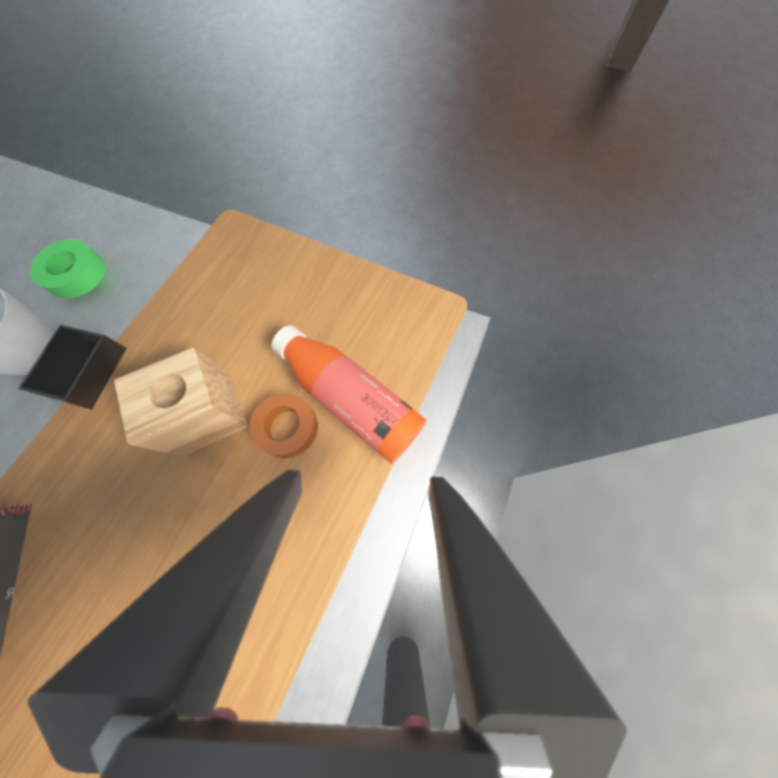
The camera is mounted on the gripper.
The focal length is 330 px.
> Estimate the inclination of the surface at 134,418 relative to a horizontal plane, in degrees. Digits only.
0
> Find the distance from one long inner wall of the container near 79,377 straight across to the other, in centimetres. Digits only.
4.4
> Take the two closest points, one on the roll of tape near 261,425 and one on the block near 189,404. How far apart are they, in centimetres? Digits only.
1.0
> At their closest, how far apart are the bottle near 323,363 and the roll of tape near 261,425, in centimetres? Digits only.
0.7
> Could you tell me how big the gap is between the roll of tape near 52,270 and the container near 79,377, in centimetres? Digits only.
5.9
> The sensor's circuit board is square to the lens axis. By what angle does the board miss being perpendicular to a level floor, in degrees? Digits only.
70
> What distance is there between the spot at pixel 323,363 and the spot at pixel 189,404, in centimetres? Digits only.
10.5
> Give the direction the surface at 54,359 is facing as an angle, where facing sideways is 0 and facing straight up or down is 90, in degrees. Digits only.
0
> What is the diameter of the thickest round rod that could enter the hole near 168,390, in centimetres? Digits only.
2.8
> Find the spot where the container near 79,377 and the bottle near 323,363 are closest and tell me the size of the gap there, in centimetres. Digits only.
16.3
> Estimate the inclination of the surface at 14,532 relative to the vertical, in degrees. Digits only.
0
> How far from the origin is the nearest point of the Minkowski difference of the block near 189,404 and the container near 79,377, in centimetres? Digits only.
6.9
